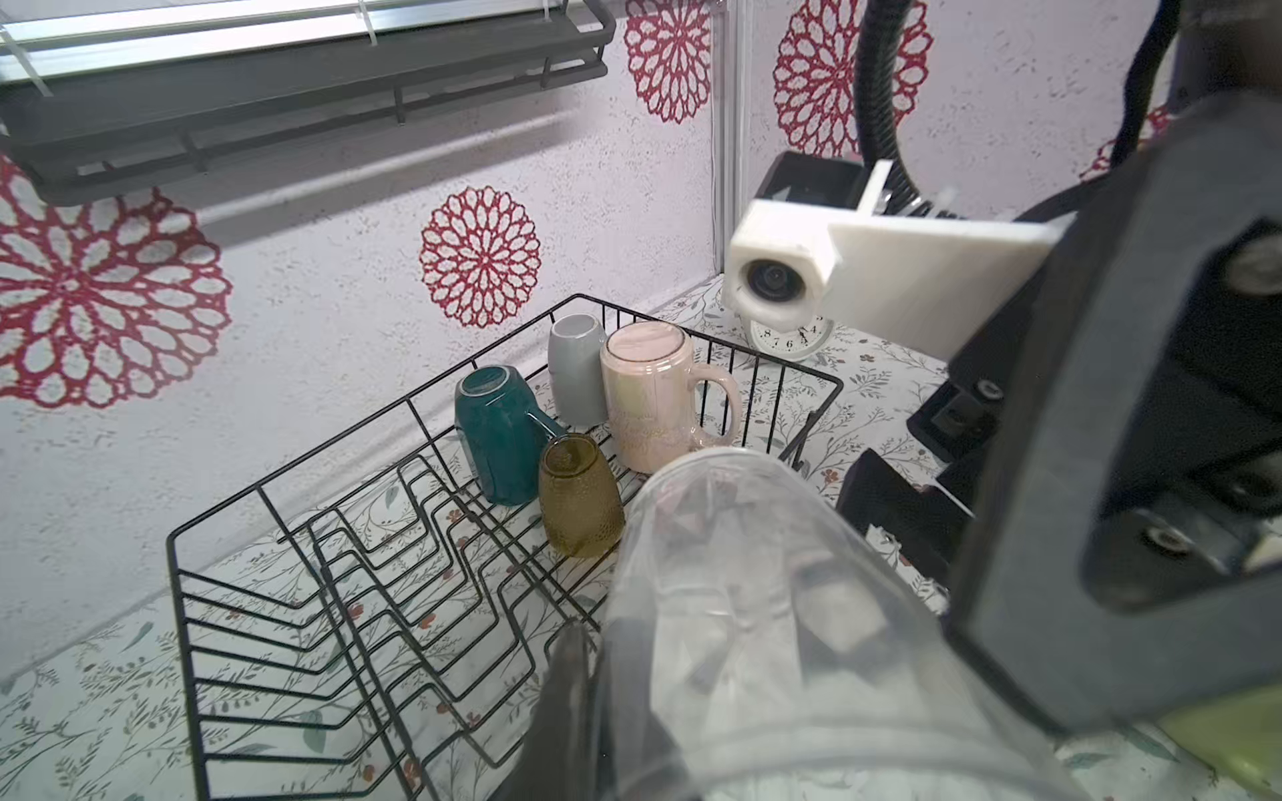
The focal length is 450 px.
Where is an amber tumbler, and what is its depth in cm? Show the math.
Pixel: (581, 502)
Edges: (568, 434), (590, 556)
Apparent span = sqrt((590 - 568)^2 + (556 - 434)^2) = 124 px
Actual span ≈ 10.0 cm
Distance = focal length * actual span / apparent span = 450 * 10.0 / 124 = 36.3 cm
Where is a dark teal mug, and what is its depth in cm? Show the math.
Pixel: (505, 426)
Edges: (468, 462), (538, 407)
Apparent span = sqrt((538 - 468)^2 + (462 - 407)^2) = 89 px
Actual span ≈ 8.2 cm
Distance = focal length * actual span / apparent span = 450 * 8.2 / 89 = 41.5 cm
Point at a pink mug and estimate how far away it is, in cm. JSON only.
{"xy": [652, 374], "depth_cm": 37.4}
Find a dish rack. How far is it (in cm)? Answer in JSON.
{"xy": [367, 632], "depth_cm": 38.5}
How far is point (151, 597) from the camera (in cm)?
46.2
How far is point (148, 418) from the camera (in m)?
0.419
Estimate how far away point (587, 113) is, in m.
0.593
